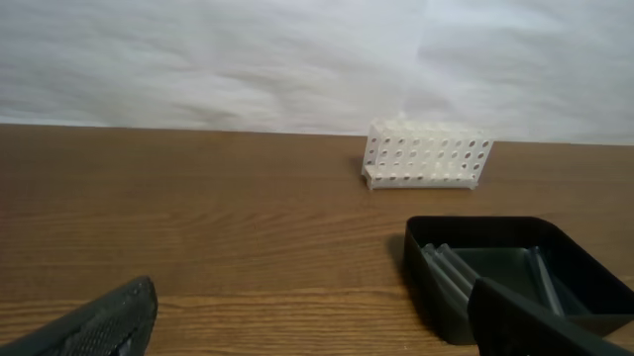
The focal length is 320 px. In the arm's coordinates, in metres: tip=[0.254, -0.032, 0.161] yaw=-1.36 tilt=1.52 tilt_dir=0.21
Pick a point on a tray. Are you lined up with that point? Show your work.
Tray: pixel (485, 222)
Going straight down, the gripper lands: below the picture
Gap right in the picture ≈ 0.208 m
Gap up in the picture ≈ 0.234 m
Picture right, in the arm's axes = (cos(yaw), sin(yaw)) = (cos(-1.36), sin(-1.36)) = (0.209, -0.978)
Picture up, in the arm's axes = (-sin(yaw), cos(yaw)) = (0.978, 0.209)
Move = gap right × picture right + gap up × picture up = 0.208 × (0.209, -0.978) + 0.234 × (0.978, 0.209) = (0.272, -0.155) m
New position = tip + move = (0.254, -0.032) + (0.272, -0.155) = (0.526, -0.187) m
Length of the move = √(0.272² + (-0.155)²) = 0.313 m
Lined up (within 0.02 m)? 0.313 ≥ 0.02, so no
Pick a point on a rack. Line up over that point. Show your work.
Rack: pixel (426, 155)
Going straight down, the gripper lands: below the picture
Gap right in the picture ≈ 0.172 m
Gap up in the picture ≈ 0.367 m
Picture right, in the arm's axes = (cos(yaw), sin(yaw)) = (cos(-1.36), sin(-1.36)) = (0.209, -0.978)
Picture up, in the arm's axes = (-sin(yaw), cos(yaw)) = (0.978, 0.209)
Move = gap right × picture right + gap up × picture up = 0.172 × (0.209, -0.978) + 0.367 × (0.978, 0.209) = (0.395, -0.092) m
New position = tip + move = (0.254, -0.032) + (0.395, -0.092) = (0.649, -0.124) m
Length of the move = √(0.395² + (-0.092)²) = 0.406 m
Lined up to begin with (within 0.02 m)? 0.406 ≥ 0.02, so no
